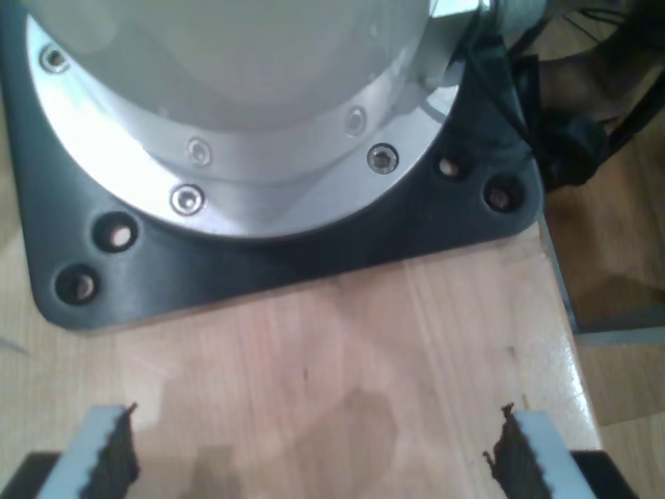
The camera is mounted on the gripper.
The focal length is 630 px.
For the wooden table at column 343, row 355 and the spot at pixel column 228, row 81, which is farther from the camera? the wooden table at column 343, row 355
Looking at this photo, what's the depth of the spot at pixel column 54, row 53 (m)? around 0.175 m
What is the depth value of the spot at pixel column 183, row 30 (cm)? around 10.5 cm
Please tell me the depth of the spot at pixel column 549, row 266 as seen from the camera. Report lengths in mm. around 187 mm
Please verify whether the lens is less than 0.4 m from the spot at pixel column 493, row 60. yes
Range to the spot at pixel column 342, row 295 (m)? around 0.183 m
